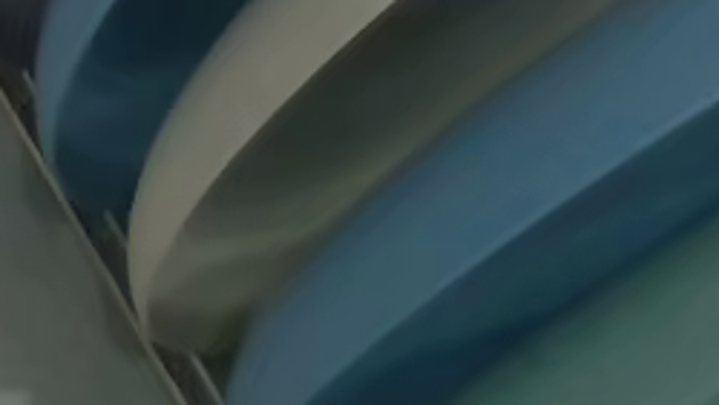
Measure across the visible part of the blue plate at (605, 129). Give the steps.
Physical span ≈ 3.2 cm
Endpoints: (555, 51), (675, 237)
Span in the image = √((675 - 555)² + (237 - 51)²) = 221 px
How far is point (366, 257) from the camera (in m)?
0.265
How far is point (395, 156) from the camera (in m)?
0.295
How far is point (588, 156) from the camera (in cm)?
23.9
